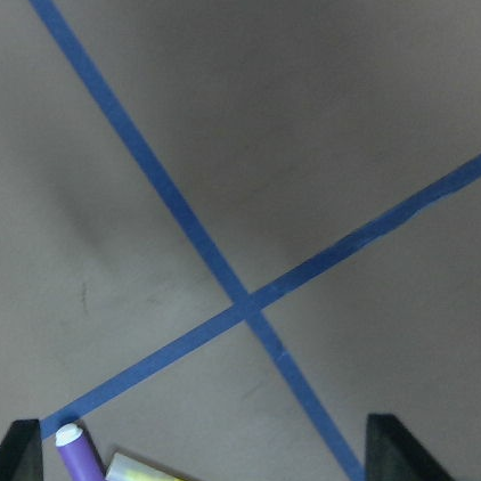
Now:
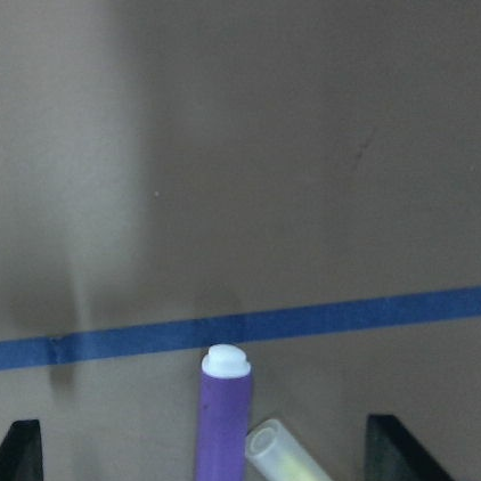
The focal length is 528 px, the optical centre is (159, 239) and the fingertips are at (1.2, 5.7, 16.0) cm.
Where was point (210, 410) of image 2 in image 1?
[68, 464]
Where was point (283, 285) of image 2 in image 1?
[81, 379]
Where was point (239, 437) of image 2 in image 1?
[94, 471]
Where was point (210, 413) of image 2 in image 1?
[69, 465]
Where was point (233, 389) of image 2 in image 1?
[76, 448]
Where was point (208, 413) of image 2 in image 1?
[68, 466]
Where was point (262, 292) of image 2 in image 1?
[73, 387]
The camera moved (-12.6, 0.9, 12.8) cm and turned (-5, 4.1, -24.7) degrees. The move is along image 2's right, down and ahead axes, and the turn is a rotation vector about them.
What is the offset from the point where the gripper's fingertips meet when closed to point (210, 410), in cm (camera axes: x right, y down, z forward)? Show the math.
Same point in image 1: (68, 464)
Lens distortion: small
Corrected for the turn = (68, 464) rotated by (5, -4.1, 24.7) degrees = (-43, 351)
Shift in x = -43 − 210 = -253 px
Pixels from centre = -43 − 159 = -202 px
Depth = (focal length × move right − pixels from centre × move ahead) ÷ shift = (528 × (-12.6) − (-202) × 12.8) ÷ (-253) = (-6652.8 − (-2585.6)) ÷ (-253) = -4067.2 ÷ (-253) = 16.1 cm
Right of the camera = (x − centre x) × depth ÷ focal length = (210 − 159) × 16.1 ÷ 528 = 1.6 cm
Down from the camera = (y − centre y) × depth ÷ focal length = (410 − 239) × 16.1 ÷ 528 = 5.2 cm
From the fingertips = (right, down, depth) − fingertips = (1.6, 5.2, 16.1) − (1.2, 5.7, 16.0) = (0.4, -0.5, 0.1) cm
If I closed now, would that point be between the fingertips? yes
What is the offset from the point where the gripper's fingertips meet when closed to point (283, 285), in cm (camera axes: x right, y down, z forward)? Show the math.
Same point in image 1: (81, 379)
Lens distortion: small
Corrected for the turn = (81, 379) rotated by (5, -4.1, 24.7) degrees = (3, 281)
Shift in x = 3 − 283 = -280 px
Pixels from centre = 3 − 159 = -156 px
Depth = (focal length × move right − pixels from centre × move ahead) ÷ shift = (528 × (-12.6) − (-156) × 12.8) ÷ (-280) = (-6652.8 − (-1996.8)) ÷ (-280) = -4656 ÷ (-280) = 16.6 cm
Right of the camera = (x − centre x) × depth ÷ focal length = (283 − 159) × 16.6 ÷ 528 = 3.9 cm
Down from the camera = (y − centre y) × depth ÷ focal length = (285 − 239) × 16.6 ÷ 528 = 1.4 cm
From the fingertips = (right, down, depth) − fingertips = (3.9, 1.4, 16.6) − (1.2, 5.7, 16.0) = (2.7, -4.3, 0.6) cm
If I closed now, would that point be between the fingertips? no
